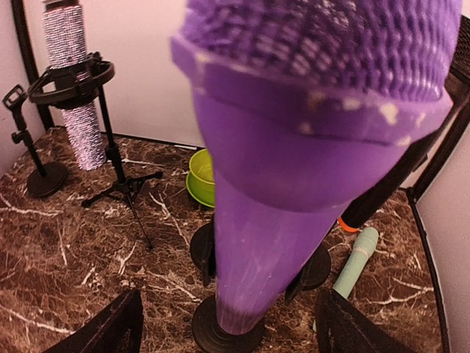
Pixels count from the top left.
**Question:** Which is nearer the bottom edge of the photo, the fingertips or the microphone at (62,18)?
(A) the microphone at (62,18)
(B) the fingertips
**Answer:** (B) the fingertips

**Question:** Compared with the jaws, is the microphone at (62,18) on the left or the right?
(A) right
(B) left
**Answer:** (B) left

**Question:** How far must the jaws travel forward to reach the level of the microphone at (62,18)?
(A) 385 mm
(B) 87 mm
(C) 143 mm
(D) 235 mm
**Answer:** (C) 143 mm

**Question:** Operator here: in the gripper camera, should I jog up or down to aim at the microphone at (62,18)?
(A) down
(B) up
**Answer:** (B) up

